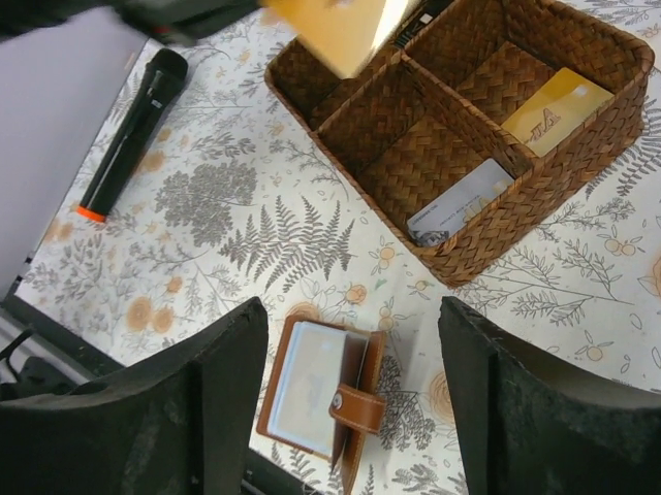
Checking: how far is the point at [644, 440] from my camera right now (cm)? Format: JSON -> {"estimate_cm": 4.5}
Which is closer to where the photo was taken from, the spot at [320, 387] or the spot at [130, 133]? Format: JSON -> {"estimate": "spot at [320, 387]"}
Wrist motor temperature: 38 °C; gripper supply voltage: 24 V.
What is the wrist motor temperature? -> 38 °C
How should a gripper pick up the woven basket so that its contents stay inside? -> Grip it firmly and keep it level
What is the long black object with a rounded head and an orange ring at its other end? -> A microphone
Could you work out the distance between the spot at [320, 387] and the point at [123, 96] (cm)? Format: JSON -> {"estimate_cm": 55.6}
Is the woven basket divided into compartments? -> Yes, it is
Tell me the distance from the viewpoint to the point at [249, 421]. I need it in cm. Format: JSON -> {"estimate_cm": 12.3}
